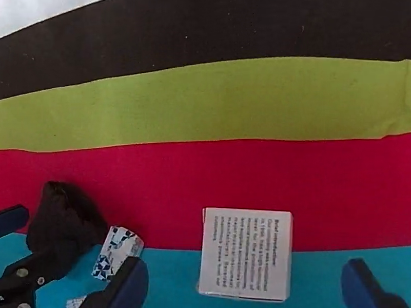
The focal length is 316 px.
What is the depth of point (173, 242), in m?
0.186
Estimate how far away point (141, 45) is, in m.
0.142
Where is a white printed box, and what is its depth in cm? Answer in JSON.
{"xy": [246, 254], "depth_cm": 13.8}
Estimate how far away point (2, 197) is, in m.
0.203
